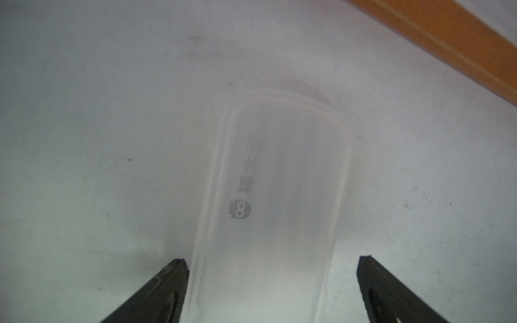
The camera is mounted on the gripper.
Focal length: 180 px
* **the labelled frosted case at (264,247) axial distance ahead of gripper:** 0.4 inches
